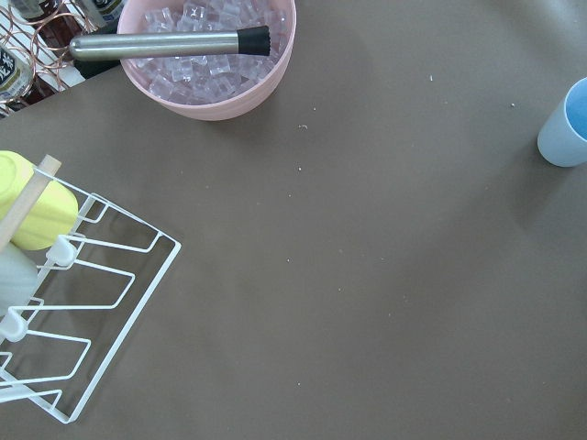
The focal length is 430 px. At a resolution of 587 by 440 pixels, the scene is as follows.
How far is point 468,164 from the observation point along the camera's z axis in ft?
1.625

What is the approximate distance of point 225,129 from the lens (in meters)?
0.536

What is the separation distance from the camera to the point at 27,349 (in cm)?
49.2

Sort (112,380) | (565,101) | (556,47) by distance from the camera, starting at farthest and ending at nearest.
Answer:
(556,47), (112,380), (565,101)

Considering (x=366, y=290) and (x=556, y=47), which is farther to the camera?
(x=556, y=47)

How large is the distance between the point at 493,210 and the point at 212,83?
0.356 meters

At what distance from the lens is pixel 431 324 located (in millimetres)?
457

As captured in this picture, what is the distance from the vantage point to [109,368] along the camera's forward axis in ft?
1.572

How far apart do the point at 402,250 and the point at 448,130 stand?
15.7cm

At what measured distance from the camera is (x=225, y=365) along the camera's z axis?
0.467 meters

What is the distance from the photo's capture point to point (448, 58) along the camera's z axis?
1.737 ft

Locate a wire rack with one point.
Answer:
[83, 302]

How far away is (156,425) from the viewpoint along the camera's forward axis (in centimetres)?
45.9

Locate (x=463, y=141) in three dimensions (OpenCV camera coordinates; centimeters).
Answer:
(20.0, -9.5, 50.2)

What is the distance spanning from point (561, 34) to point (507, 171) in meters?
0.196

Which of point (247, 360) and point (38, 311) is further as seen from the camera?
point (38, 311)

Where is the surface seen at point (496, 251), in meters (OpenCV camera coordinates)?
(0.223, 0.032, 0.469)

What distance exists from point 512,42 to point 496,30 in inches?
0.97
